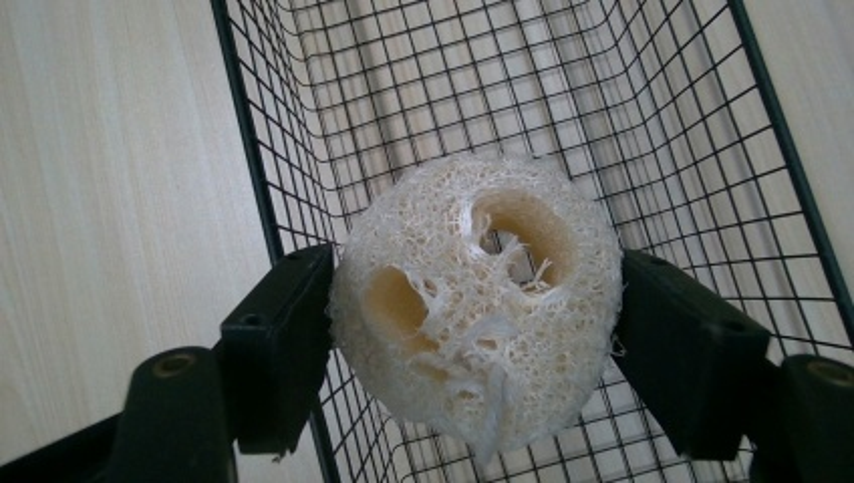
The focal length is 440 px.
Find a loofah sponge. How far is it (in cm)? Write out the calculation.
Pixel: (476, 347)
Endpoints: (414, 418), (548, 168)
Size in pixels = sqrt((548 - 414)^2 + (418 - 168)^2) = 284 px
Physical size: about 5.5 cm
Distance = focal length * physical size / size in pixels = 440 * 5.5 / 284 = 8.5 cm
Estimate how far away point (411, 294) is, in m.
0.09
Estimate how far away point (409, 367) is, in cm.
8.1
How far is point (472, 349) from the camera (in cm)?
7.9
